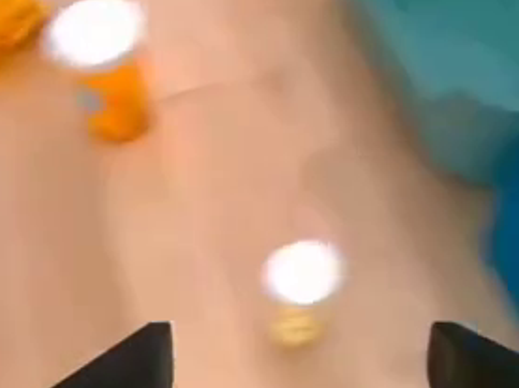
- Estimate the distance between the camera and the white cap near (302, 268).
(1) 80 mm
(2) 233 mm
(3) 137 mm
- 2
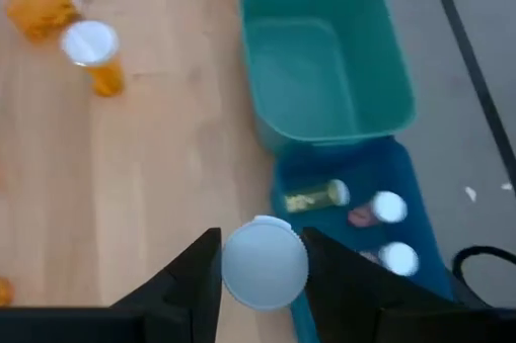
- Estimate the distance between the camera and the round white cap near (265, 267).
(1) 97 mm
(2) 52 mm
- 1
